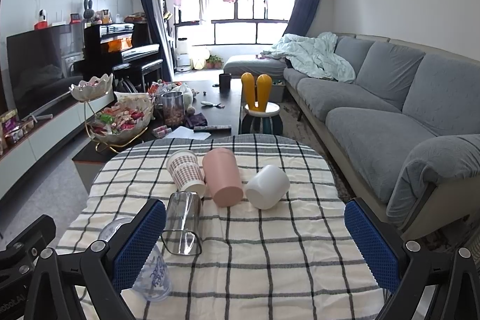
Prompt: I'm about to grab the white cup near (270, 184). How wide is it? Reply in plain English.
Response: Approximately 8.3cm.

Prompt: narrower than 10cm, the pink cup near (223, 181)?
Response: Yes.

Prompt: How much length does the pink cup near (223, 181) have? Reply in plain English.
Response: around 12.0cm

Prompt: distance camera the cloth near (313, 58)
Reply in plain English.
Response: About 214.5cm.

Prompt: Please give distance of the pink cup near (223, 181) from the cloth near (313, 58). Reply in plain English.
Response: The distance is about 211.1cm.

